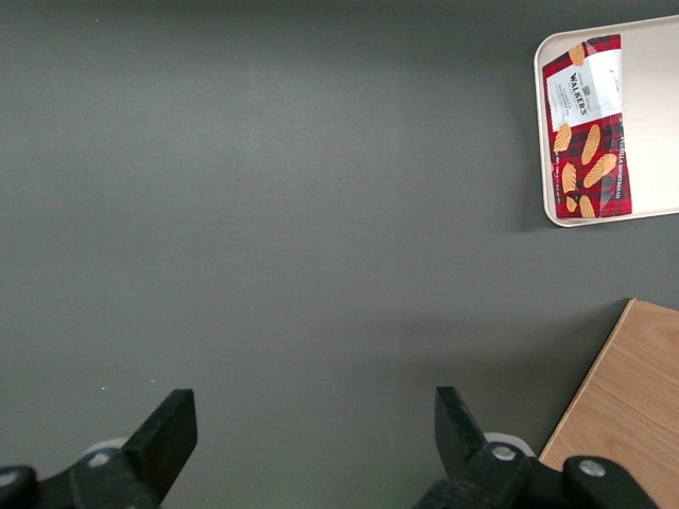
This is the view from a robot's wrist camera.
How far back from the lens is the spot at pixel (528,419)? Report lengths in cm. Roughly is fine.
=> 64 centimeters
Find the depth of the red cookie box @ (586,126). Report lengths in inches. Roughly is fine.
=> 20 inches
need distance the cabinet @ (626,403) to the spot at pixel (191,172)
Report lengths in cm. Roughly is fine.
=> 68 centimeters
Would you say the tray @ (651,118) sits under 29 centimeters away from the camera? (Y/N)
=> N
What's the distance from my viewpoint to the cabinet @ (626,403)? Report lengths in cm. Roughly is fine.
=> 55 centimeters
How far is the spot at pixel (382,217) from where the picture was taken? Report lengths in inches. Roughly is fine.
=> 24 inches
